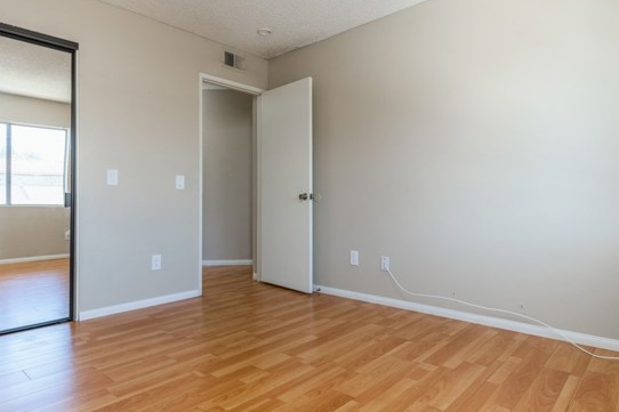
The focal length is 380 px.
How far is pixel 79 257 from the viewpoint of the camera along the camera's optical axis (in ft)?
9.40

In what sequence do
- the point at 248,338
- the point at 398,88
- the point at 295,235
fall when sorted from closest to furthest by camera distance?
the point at 248,338 → the point at 398,88 → the point at 295,235

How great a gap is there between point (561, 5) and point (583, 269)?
5.47 ft

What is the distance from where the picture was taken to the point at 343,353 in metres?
2.23

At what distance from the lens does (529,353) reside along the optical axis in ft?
7.30

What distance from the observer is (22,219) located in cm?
277

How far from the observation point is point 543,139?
246cm

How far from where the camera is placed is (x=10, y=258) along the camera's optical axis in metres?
2.71

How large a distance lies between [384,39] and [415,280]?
2060 millimetres

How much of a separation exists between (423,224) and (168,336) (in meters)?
2.05

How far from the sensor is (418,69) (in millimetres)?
3045

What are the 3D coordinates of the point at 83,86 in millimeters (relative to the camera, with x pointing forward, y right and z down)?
(2878, -1709, -909)

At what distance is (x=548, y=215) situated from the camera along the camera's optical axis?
2.45 meters

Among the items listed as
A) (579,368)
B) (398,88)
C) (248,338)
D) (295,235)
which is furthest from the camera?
(295,235)

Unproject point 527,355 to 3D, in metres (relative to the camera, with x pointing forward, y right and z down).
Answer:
(2.19, 1.26, 0.86)

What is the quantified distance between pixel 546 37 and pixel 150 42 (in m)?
3.03

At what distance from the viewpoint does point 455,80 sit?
285 centimetres

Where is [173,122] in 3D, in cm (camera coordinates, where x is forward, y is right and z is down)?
(342, -123, -75)

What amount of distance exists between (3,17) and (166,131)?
1283 millimetres

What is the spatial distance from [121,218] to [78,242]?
0.36 meters

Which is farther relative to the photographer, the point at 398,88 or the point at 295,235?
the point at 295,235

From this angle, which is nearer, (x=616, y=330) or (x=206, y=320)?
(x=616, y=330)

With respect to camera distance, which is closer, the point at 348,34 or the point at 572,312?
the point at 572,312
